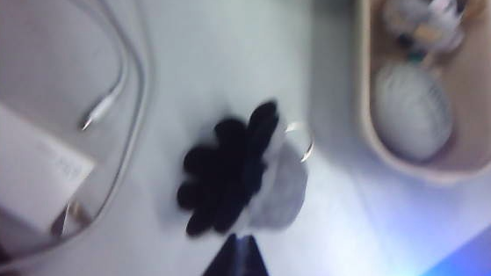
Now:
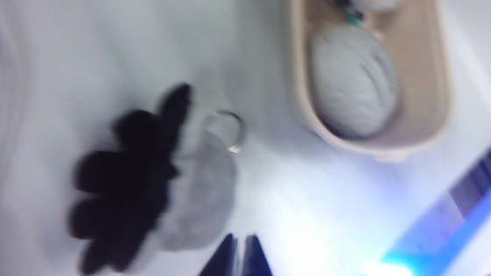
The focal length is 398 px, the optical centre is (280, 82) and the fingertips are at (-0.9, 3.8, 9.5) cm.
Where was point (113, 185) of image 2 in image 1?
[212, 172]
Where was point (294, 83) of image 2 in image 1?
[359, 108]
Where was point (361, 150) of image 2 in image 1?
[414, 173]
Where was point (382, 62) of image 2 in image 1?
[439, 97]
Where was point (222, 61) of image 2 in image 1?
[299, 84]
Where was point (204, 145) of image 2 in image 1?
[285, 151]
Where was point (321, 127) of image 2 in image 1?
[380, 147]
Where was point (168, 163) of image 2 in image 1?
[259, 160]
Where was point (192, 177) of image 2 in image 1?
[275, 174]
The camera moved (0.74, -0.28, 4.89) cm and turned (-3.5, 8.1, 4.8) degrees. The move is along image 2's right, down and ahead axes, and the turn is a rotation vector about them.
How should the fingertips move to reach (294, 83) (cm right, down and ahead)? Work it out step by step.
Same point in image 1: (359, 108)
Lens distortion: small
Without the rotation = (359, 108) rotated by (3.5, -8.1, -4.8) degrees = (303, 79)
Parallax in x = 303 − 294 = 9 px, too small to triangulate
Estimated depth ≈ 23.1 cm
Right of the camera = (x − centre x) × depth ÷ focal length = (294 − 280) × 23.1 ÷ 398 = 0.8 cm
Down from the camera = (y − centre y) × depth ÷ focal length = (83 − 82) × 23.1 ÷ 398 = 0.1 cm
From the fingertips = (right, down, depth) − fingertips = (0.8, 0.1, 23.1) − (-0.9, 3.8, 9.5) = (1.7, -3.7, 13.6) cm
Between the fingers? no
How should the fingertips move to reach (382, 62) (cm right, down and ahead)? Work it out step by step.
Same point in image 1: (439, 97)
Lens distortion: small
Without the rotation = (439, 97) rotated by (3.5, -8.1, -4.8) degrees = (377, 62)
Parallax in x = 377 − 382 = -5 px, too small to triangulate
Estimated depth ≈ 23.9 cm
Right of the camera = (x − centre x) × depth ÷ focal length = (382 − 280) × 23.9 ÷ 398 = 6.1 cm
Down from the camera = (y − centre y) × depth ÷ focal length = (62 − 82) × 23.9 ÷ 398 = -1.2 cm
From the fingertips = (right, down, depth) − fingertips = (6.1, -1.2, 23.9) − (-0.9, 3.8, 9.5) = (7.0, -5.0, 14.4) cm
Between the fingers? no
